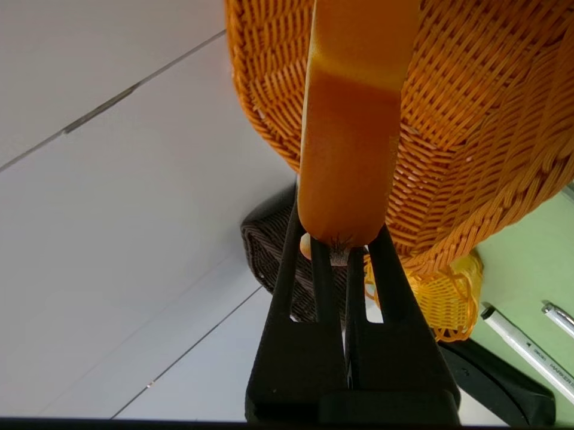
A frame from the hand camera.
How much greater is the camera distance to the point at x=54, y=309 than to the point at x=38, y=170?
1. 0.250 m
2. 0.129 m
Answer: 2.
Along the viewing direction, how far away is the point at x=515, y=19?
1. 0.266 m
2. 0.190 m
Answer: 2.
What's the depth of the point at x=122, y=125 in this frame?
1. 0.270 m
2. 0.463 m
Answer: 1.
Is the gap between the camera and the point at x=23, y=48 smaller than 0.4 m?
1. No
2. Yes
Answer: 2.
Compute the depth of the point at x=151, y=274 in camera coordinates.
1. 0.678 m
2. 0.988 m
3. 0.320 m
4. 0.466 m
Answer: 4.
